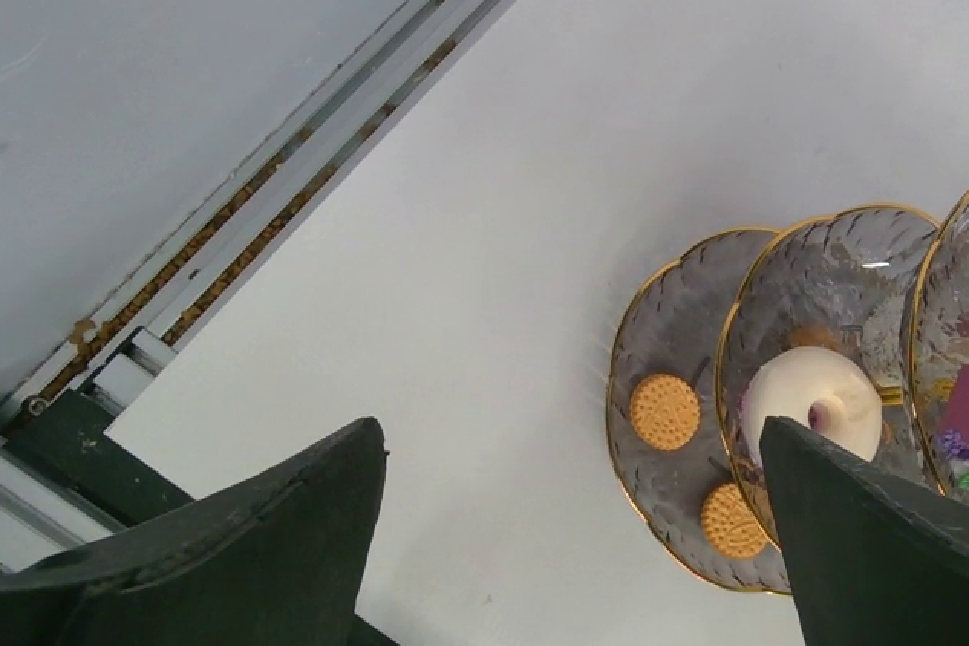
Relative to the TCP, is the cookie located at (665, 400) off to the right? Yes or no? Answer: yes
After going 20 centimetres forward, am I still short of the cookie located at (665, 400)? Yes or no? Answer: no
